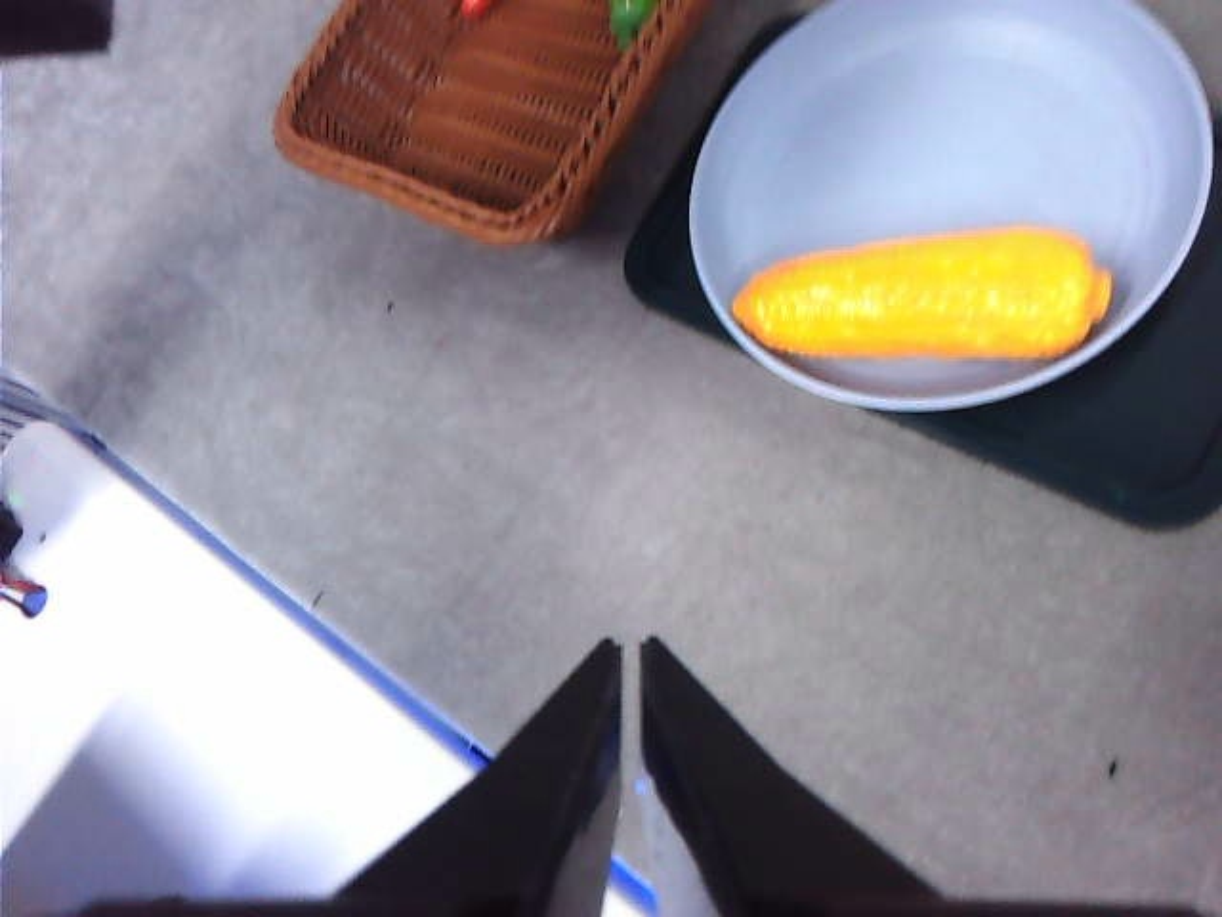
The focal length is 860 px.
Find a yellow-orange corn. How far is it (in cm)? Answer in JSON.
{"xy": [1020, 291], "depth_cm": 30.4}
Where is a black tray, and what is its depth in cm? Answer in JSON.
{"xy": [1121, 434], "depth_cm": 32.0}
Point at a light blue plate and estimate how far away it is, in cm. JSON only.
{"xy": [913, 115], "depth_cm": 38.7}
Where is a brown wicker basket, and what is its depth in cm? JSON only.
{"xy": [485, 125], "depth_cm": 46.1}
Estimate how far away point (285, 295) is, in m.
0.50
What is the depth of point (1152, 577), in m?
0.31
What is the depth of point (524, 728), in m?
0.09
